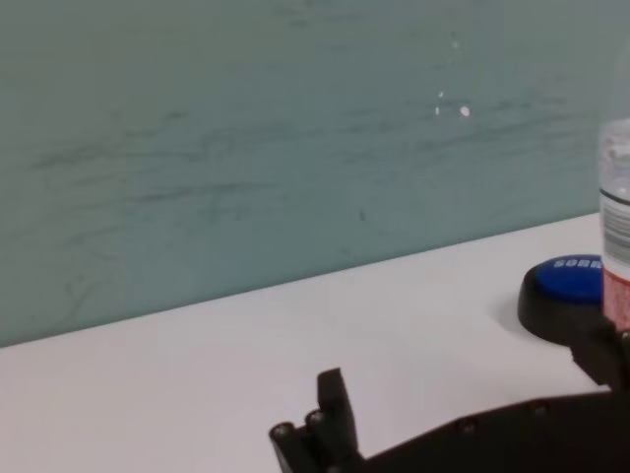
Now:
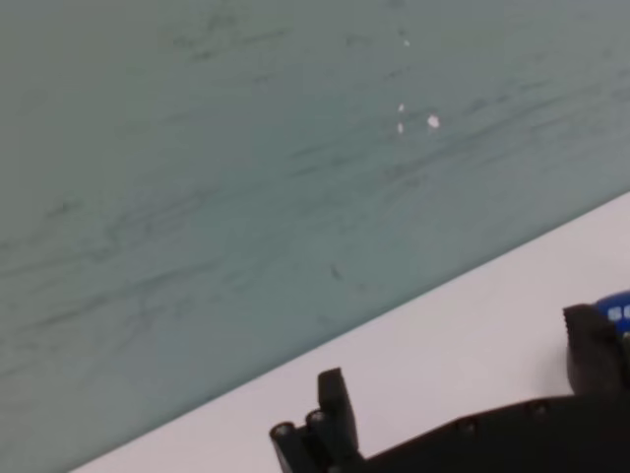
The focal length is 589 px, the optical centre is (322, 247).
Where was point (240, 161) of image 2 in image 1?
[308, 109]
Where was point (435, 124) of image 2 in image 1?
[466, 114]
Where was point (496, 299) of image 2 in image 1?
[485, 260]
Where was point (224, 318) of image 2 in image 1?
[271, 229]
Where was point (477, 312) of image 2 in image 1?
[467, 267]
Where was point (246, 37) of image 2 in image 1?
[332, 17]
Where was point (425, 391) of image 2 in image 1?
[411, 306]
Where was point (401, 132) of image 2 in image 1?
[437, 114]
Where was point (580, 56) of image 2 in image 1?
[597, 85]
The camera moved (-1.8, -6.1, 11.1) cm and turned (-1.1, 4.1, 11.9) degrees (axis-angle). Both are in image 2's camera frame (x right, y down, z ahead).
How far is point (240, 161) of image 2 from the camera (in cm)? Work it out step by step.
Match in image 1: (308, 109)
Lens distortion: small
With the camera's turn undone = (308, 109) rotated by (1.1, -4.1, -11.9) degrees = (236, 107)
Shift in y = 107 - 161 = -54 px
Pixels from centre = 107 - 247 = -140 px
Depth = (focal length * move down - pixels from centre * move ahead) / shift = (589 * (-6.1) - (-140) * 11.1) / (-54) = (-3592.9 - (-1554)) / (-54) = -2038.9 / (-54) = 37.8 cm
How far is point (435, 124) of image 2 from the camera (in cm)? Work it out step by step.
Match in image 1: (466, 114)
Lens distortion: small
With the camera's turn undone = (466, 114) rotated by (1.1, -4.1, -11.9) degrees = (392, 82)
Shift in x = 392 - 435 = -43 px
Pixels from centre = 392 - 322 = 70 px
Depth = (focal length * move right - pixels from centre * move ahead) / shift = (589 * (-1.8) - 70 * 11.1) / (-43) = (-1060.2 - 777) / (-43) = -1837.2 / (-43) = 42.7 cm
